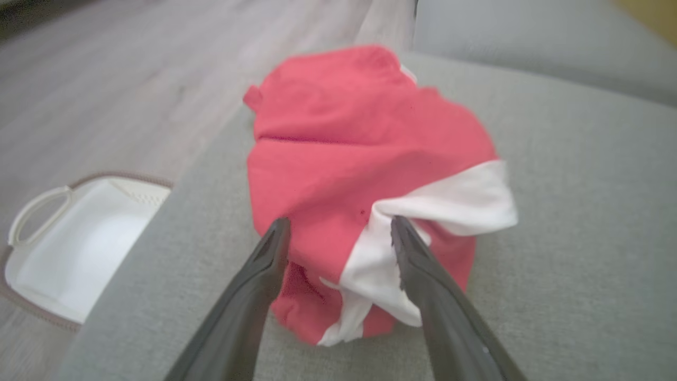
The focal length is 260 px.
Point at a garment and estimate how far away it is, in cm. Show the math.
Position in the image: (360, 175)
Endpoints: (252, 214), (502, 160)
Size in the image = sqrt((502 - 252)^2 + (214 - 160)^2) = 256 px
Physical size: about 11.8 cm
Depth = focal length * physical size / size in the image = 260 * 11.8 / 256 = 12.0 cm
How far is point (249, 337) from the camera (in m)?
0.064
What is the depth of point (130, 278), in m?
0.160
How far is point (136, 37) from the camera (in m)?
1.119
